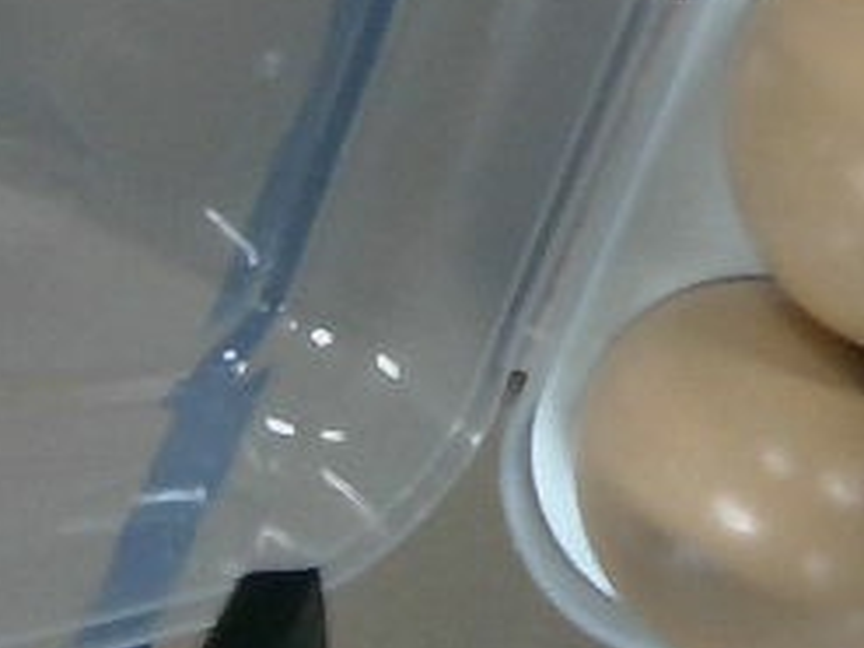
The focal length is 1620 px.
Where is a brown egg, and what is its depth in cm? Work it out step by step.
Position in the image: (764, 471)
Endpoints: (673, 647), (850, 345)
Span in the image = √((850 - 673)² + (647 - 345)²) = 350 px
Actual span ≈ 3.7 cm
Distance from the camera = focal length × actual span / span in the image = 1620 × 3.7 / 350 = 17.1 cm
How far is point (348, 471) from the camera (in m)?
0.23
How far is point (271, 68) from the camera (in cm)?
21.8
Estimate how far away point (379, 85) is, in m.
0.22
